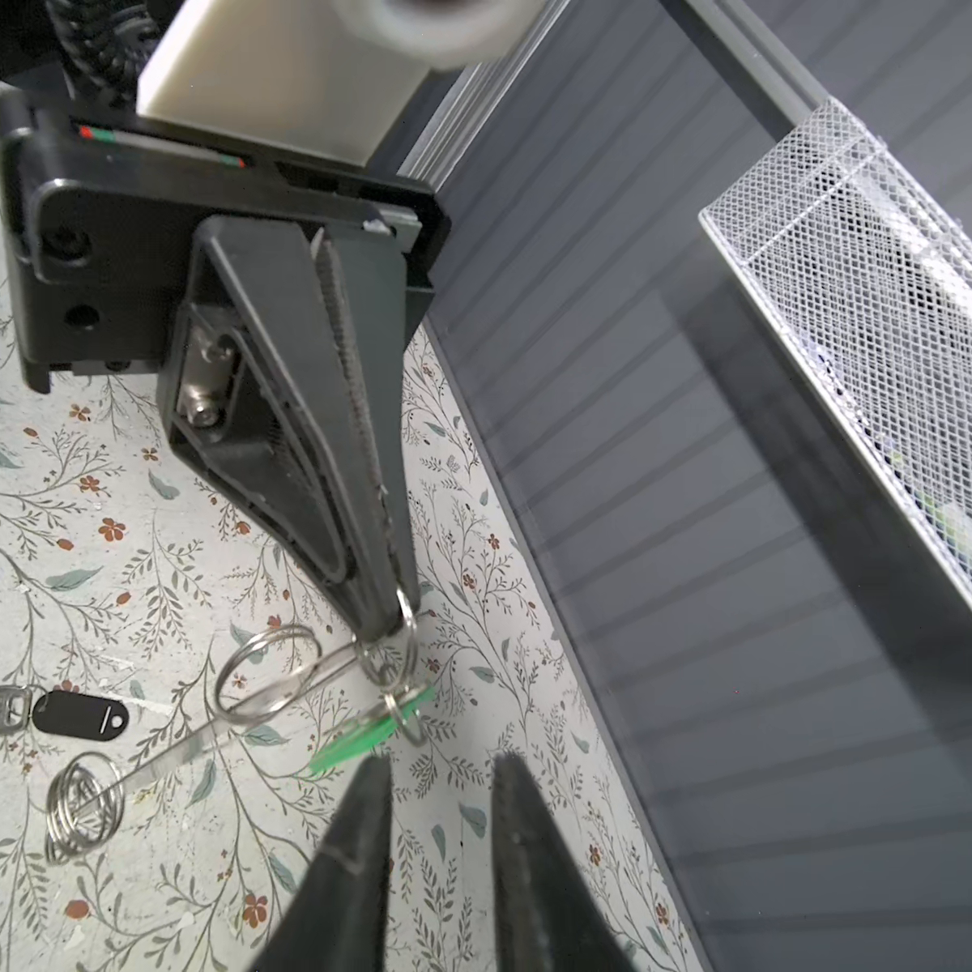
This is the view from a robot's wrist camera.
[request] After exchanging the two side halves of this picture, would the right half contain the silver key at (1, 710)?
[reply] yes
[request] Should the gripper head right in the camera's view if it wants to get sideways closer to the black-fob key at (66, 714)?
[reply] no
